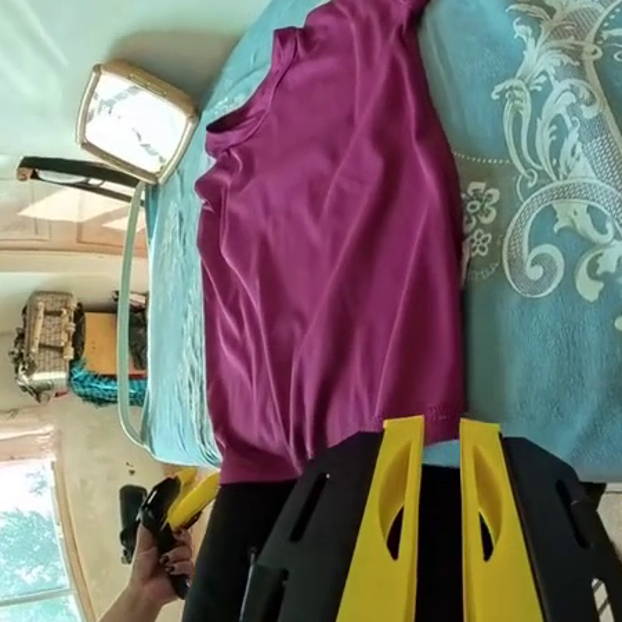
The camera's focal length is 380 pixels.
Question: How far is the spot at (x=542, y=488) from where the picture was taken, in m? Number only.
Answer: 0.071

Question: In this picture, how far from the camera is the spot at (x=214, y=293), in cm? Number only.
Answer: 63.3

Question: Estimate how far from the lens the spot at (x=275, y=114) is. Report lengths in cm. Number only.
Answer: 55.8

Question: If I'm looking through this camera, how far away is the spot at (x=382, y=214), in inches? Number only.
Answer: 11.9

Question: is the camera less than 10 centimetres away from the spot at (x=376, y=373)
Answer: no

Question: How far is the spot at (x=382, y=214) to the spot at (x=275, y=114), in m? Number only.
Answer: 0.351

